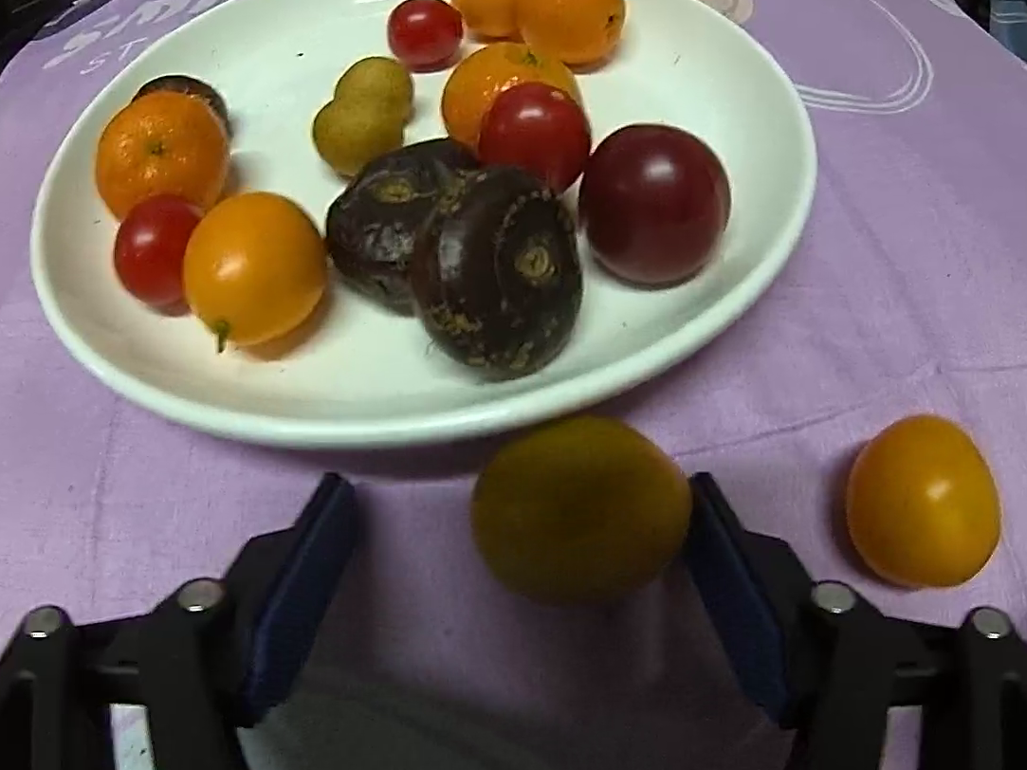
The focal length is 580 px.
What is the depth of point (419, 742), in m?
0.094
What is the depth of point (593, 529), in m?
0.093
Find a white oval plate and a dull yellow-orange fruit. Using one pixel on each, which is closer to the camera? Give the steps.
White oval plate: at (754, 259), depth: about 12.1 cm
Dull yellow-orange fruit: at (577, 508), depth: about 9.4 cm
Compare the depths: 9.4 < 12.1
Answer: dull yellow-orange fruit
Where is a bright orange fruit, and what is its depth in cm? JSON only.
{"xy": [925, 499], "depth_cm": 9.3}
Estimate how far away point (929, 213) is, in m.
0.174
